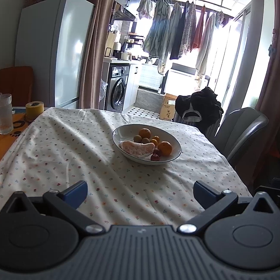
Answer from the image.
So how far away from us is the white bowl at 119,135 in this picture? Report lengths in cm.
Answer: Approximately 48.3 cm.
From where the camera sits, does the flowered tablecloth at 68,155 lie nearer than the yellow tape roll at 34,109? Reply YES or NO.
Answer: YES
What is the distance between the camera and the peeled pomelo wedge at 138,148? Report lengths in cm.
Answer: Depth: 42.9 cm.
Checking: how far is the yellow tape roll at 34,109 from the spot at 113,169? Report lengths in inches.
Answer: They're about 16.4 in apart.
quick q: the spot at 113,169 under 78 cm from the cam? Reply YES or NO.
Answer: YES
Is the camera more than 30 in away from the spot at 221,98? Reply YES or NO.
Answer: YES
